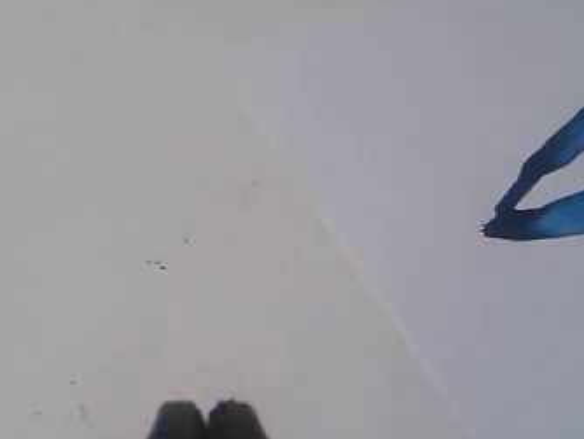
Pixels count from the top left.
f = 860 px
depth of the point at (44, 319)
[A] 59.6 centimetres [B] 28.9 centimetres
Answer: B
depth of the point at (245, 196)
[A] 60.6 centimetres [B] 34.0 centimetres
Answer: B
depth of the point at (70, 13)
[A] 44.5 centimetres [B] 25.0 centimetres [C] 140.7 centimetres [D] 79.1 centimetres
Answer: A
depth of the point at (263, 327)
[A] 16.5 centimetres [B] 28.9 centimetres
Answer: B
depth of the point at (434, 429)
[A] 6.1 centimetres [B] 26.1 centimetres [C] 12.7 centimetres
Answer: B
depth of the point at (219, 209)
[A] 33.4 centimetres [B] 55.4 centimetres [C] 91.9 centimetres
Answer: A
